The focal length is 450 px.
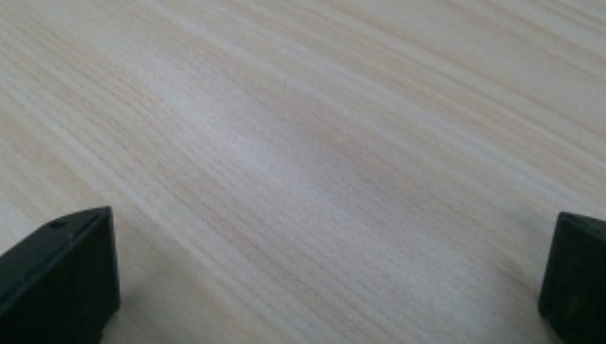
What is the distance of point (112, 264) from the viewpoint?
79mm

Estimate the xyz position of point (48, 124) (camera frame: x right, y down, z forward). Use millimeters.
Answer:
(-68, -13, 117)

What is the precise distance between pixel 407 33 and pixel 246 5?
5.0 centimetres

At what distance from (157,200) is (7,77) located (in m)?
0.06

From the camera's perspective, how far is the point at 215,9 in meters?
0.14

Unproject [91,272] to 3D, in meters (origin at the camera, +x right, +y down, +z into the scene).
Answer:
(-0.034, 0.016, 0.070)

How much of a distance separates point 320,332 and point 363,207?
3.2 cm

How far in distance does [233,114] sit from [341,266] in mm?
50

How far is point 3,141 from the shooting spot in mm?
115

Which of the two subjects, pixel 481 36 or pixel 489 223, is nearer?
pixel 489 223

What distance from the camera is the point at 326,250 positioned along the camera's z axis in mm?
103

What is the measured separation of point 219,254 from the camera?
102 millimetres

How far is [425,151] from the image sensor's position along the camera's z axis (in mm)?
118

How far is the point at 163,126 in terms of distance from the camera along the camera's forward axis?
0.389ft

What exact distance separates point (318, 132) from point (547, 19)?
0.276ft

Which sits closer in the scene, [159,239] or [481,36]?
[159,239]

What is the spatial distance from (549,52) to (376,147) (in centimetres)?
6.4

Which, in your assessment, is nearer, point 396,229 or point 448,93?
point 396,229

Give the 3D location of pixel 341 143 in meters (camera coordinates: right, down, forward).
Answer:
(0.010, -0.007, 0.118)

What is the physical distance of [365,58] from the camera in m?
0.13

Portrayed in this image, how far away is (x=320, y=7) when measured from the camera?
0.468 feet
